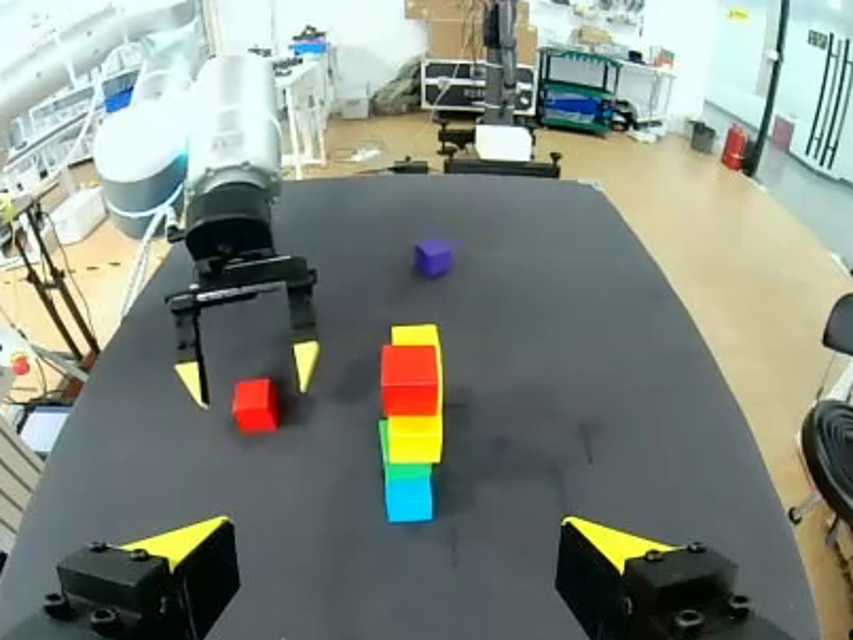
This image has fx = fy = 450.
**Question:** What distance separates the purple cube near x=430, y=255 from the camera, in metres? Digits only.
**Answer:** 0.482

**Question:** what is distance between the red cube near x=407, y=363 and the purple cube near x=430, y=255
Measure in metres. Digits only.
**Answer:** 0.269

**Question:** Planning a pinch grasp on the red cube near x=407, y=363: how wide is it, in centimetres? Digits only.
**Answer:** 3.0

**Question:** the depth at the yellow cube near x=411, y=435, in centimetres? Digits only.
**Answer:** 25.4

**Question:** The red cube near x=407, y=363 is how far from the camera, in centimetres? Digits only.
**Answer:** 24.3

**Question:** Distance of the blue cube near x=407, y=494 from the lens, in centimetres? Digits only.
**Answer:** 28.9

